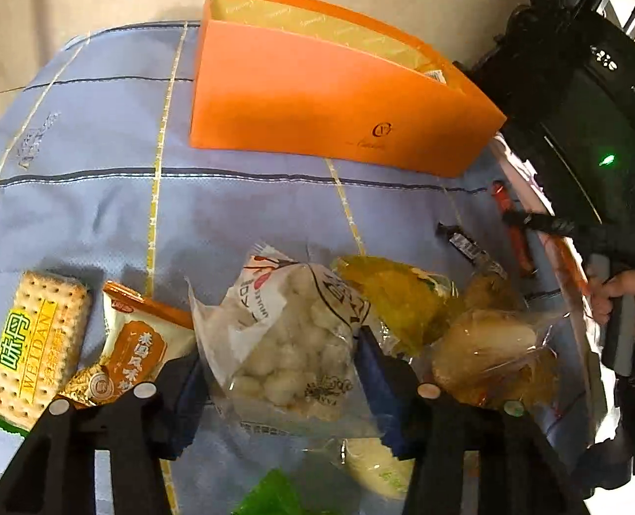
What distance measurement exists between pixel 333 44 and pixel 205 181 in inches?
5.59

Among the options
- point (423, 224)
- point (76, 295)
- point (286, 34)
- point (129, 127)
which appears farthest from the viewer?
point (423, 224)

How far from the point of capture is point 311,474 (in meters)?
0.14

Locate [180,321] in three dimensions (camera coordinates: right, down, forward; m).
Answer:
(-0.075, 0.035, 0.153)

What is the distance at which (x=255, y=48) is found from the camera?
6.62 inches

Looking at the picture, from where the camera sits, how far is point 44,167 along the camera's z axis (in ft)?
0.53

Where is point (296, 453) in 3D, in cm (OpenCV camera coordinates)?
(-0.9, 10.9, 14.3)

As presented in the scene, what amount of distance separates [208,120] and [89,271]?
0.476 feet

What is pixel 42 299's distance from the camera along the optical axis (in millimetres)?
113

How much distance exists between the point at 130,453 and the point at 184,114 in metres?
0.28

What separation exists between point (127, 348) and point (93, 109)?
24.2 cm

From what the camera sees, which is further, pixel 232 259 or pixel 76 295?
pixel 232 259

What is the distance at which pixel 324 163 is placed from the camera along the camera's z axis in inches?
11.03

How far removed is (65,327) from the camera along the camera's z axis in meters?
0.11

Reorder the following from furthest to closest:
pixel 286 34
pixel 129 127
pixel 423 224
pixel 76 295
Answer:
pixel 423 224
pixel 129 127
pixel 286 34
pixel 76 295

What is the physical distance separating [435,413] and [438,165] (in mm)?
328

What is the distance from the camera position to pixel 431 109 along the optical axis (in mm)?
253

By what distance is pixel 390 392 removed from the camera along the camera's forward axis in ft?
0.27

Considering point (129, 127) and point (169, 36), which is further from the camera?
point (169, 36)

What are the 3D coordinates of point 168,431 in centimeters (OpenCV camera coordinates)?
(-3.7, 4.5, 6.2)

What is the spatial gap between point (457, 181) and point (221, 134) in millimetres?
305

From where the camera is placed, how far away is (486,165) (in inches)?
17.63

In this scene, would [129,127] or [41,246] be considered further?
[129,127]
